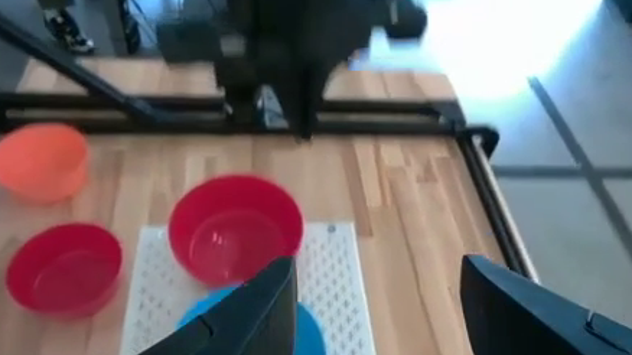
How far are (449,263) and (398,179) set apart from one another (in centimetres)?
16.1

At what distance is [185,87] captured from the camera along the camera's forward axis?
0.83 m

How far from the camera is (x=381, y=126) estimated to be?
0.80 meters

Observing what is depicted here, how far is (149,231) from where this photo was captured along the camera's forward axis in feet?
1.55

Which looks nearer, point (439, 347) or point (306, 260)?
point (306, 260)

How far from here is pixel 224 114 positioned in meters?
0.78

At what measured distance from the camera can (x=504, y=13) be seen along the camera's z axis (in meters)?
2.96

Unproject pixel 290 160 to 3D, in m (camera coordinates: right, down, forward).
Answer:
(-0.038, -0.025, 0.742)

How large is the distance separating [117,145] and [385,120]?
432mm

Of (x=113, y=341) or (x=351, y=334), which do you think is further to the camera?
(x=113, y=341)

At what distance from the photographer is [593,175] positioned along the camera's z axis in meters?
2.02

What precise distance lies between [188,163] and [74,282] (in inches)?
9.00

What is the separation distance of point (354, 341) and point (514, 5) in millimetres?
3214

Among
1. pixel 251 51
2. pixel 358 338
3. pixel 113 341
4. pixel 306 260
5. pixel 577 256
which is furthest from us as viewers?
pixel 577 256

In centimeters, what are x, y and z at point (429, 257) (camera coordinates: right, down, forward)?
(15.9, 11.2, 64.3)

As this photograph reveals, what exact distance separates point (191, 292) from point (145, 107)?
38.6cm

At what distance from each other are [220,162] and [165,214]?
12.0 centimetres

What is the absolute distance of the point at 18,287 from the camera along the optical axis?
52.5 cm

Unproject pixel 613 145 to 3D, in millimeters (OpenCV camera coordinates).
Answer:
(1438, -158, 2176)

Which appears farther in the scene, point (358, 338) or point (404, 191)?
point (404, 191)

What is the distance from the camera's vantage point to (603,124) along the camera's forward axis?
2.28m

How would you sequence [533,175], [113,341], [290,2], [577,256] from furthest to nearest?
[533,175] → [577,256] → [113,341] → [290,2]

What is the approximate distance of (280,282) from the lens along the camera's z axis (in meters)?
0.09
